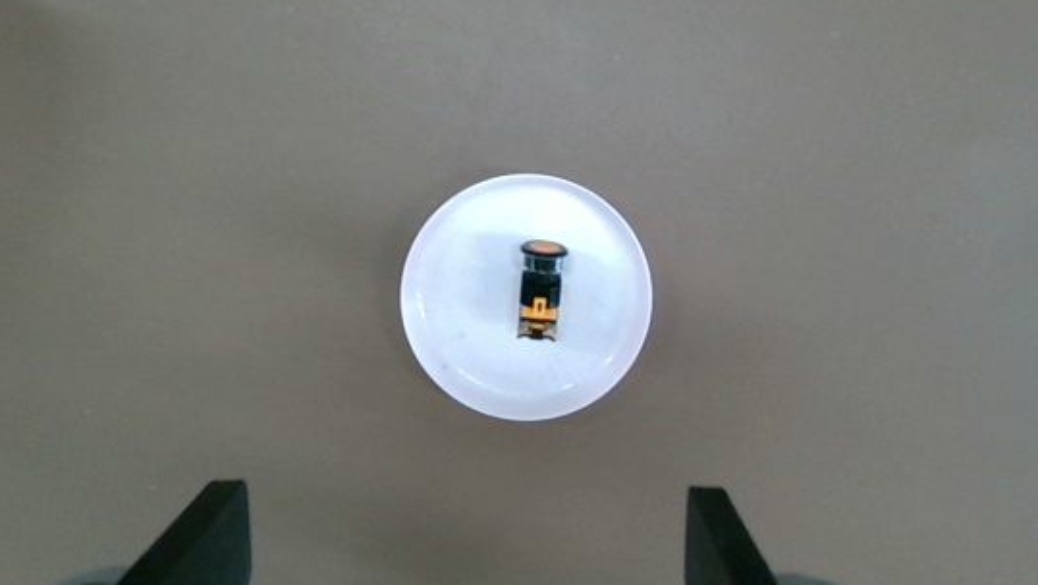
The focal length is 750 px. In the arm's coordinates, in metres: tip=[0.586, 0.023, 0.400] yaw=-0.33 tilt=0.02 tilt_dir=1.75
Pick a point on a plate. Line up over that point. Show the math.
Plate: at (465, 259)
Going straight down, the gripper lands at: (508, 259)
Gap right in the image ≈ -0.032 m
Gap up in the image ≈ 0.000 m
Image right, in the arm's axes = (cos(yaw), sin(yaw)) = (cos(-0.33), sin(-0.33)) = (0.946, -0.324)
Image up, in the arm's axes = (-sin(yaw), cos(yaw)) = (0.324, 0.946)
Move = gap right × image right + gap up × image up = -0.032 × (0.946, -0.324) + 0.000 × (0.324, 0.946) = (-0.030, 0.010) m
Goal = tip + move = (0.586, 0.023) + (-0.030, 0.010) = (0.556, 0.033) m
Length of the move = √((-0.030)² + 0.010²) = 0.032 m
Already lined up (within 0.02 m)? 0.032 ≥ 0.02, so no
